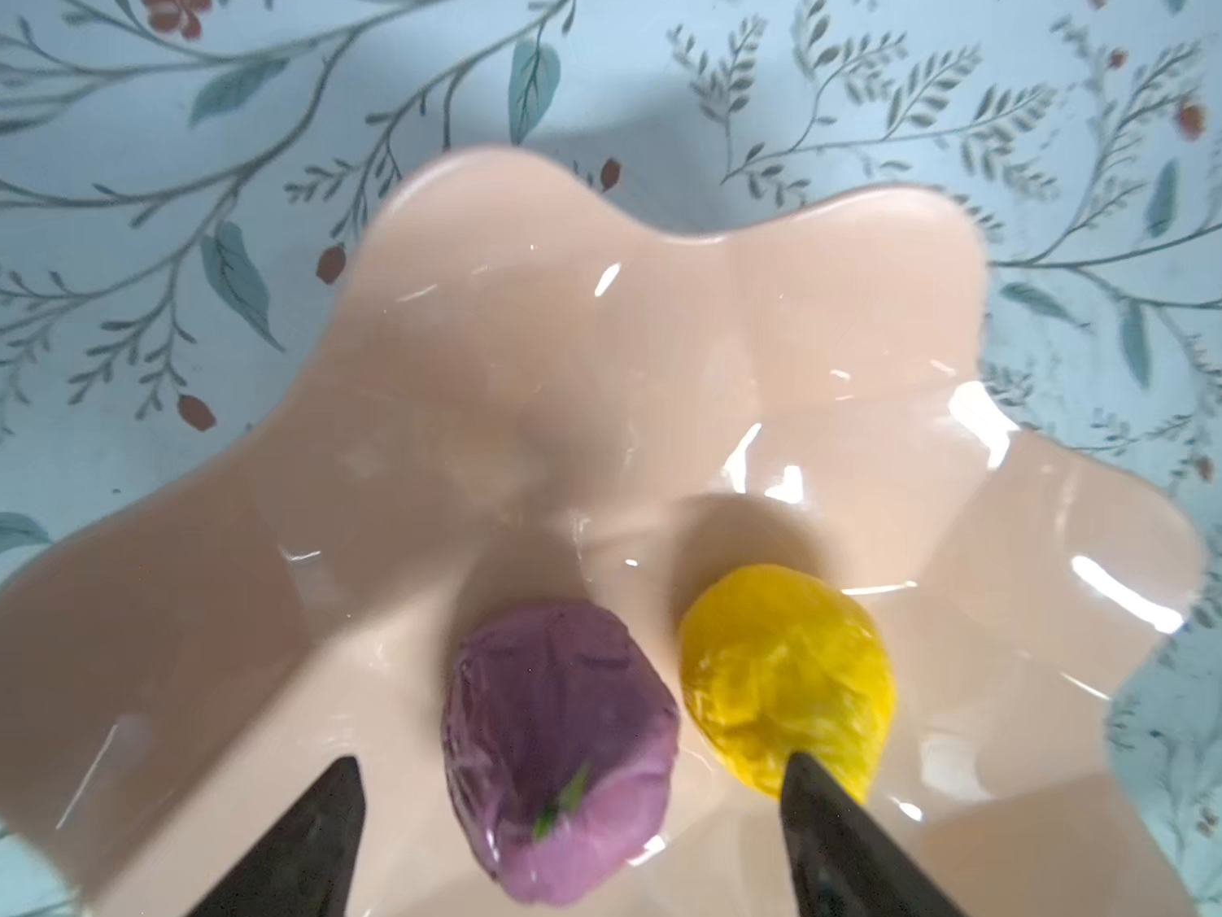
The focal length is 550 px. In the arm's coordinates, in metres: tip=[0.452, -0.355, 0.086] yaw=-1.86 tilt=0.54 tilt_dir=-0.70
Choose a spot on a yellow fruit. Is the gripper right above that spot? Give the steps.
Yellow fruit: at (788, 678)
Where the gripper would land: (550, 756)
Gap right in the picture ≈ 0.057 m
Gap up in the picture ≈ 0.008 m
Picture right, in the arm's axes = (cos(yaw), sin(yaw)) = (cos(-1.86), sin(-1.86)) = (-0.285, -0.958)
Picture up, in the arm's axes = (-sin(yaw), cos(yaw)) = (0.958, -0.285)
Move = gap right × picture right + gap up × picture up = 0.057 × (-0.285, -0.958) + 0.008 × (0.958, -0.285) = (-0.009, -0.057) m
Target = tip + move = (0.452, -0.355) + (-0.009, -0.057) = (0.443, -0.412) m
Length of the move = √((-0.009)² + (-0.057)²) = 0.058 m
Lined up (within 0.02 m)? 0.058 ≥ 0.02, so no
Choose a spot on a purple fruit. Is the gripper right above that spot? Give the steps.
Purple fruit: at (560, 714)
Where the gripper would land: (550, 756)
Gap right in the picture ≈ 0.003 m
Gap up in the picture ≈ 0.006 m
Picture right, in the arm's axes = (cos(yaw), sin(yaw)) = (cos(-1.86), sin(-1.86)) = (-0.285, -0.958)
Picture up, in the arm's axes = (-sin(yaw), cos(yaw)) = (0.958, -0.285)
Move = gap right × picture right + gap up × picture up = 0.003 × (-0.285, -0.958) + 0.006 × (0.958, -0.285) = (0.005, -0.005) m
Target = tip + move = (0.452, -0.355) + (0.005, -0.005) = (0.457, -0.360) m
Length of the move = √(0.005² + (-0.005)²) = 0.007 m
Lined up (within 0.02 m)? 0.007 < 0.02, so yes
